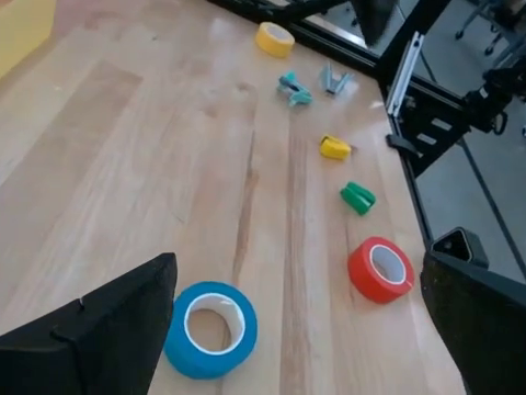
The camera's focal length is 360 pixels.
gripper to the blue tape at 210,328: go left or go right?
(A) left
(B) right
(A) left
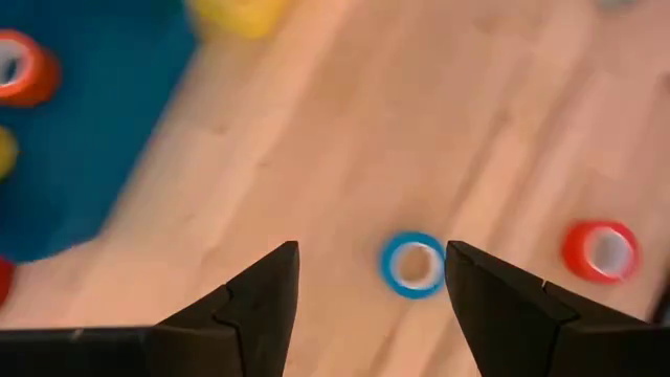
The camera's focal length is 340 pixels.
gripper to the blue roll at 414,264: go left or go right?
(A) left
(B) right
(B) right
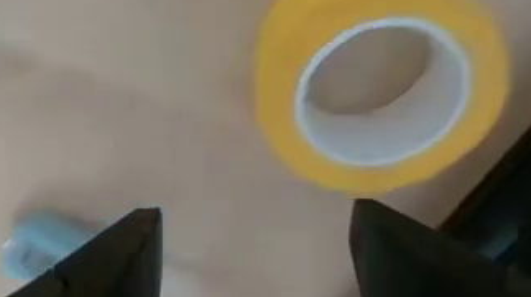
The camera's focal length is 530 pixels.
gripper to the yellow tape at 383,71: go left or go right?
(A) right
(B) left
(A) right
